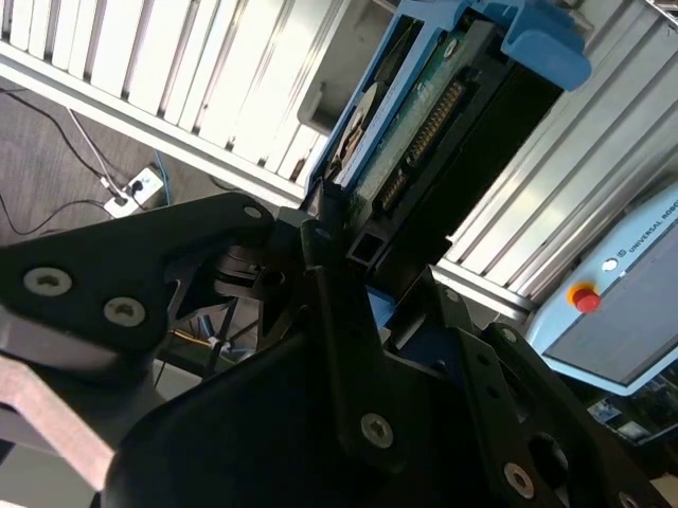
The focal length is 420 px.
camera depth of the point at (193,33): 42cm
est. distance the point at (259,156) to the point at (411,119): 39cm
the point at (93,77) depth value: 44cm
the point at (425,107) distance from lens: 11cm
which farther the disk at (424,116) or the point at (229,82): The point at (229,82)
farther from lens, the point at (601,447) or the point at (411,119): The point at (411,119)
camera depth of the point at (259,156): 48cm
